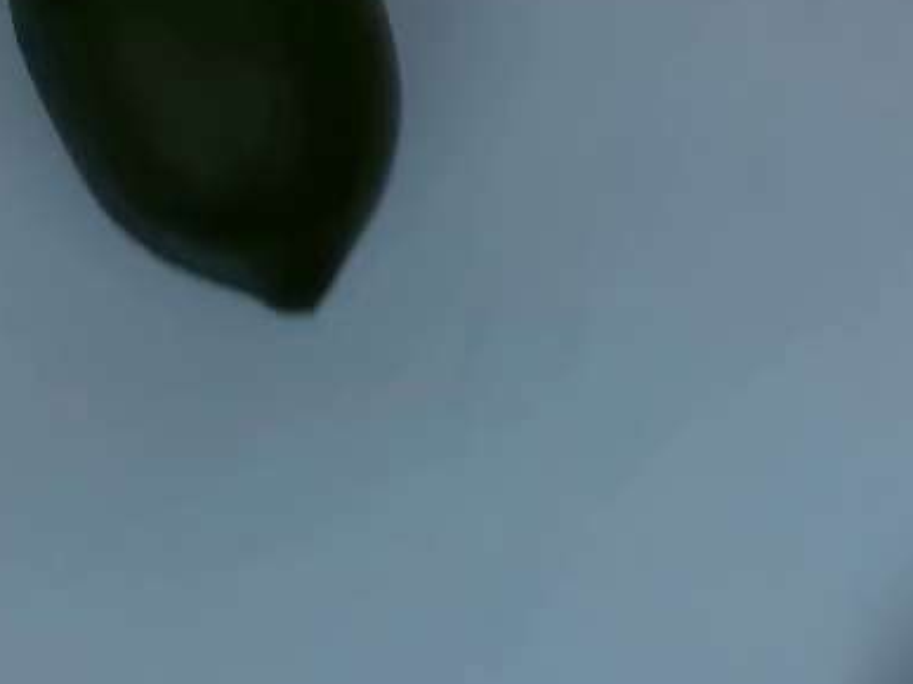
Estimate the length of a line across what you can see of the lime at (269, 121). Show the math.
Real size ≈ 5.9 cm
Opposite edges: (53, 121), (399, 121)
Apparent size = 399 − 53 = 346 px
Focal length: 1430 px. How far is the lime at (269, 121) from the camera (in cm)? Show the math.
Depth = focal length × real size ÷ apparent size = 1430 × 5.9 ÷ 346 = 24.4 cm
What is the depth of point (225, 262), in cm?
24.1
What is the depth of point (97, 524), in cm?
28.5
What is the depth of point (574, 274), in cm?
28.4
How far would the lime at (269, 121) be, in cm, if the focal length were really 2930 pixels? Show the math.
Depth = focal length × real size ÷ apparent size = 2930 × 5.9 ÷ 346 = 50.0 cm
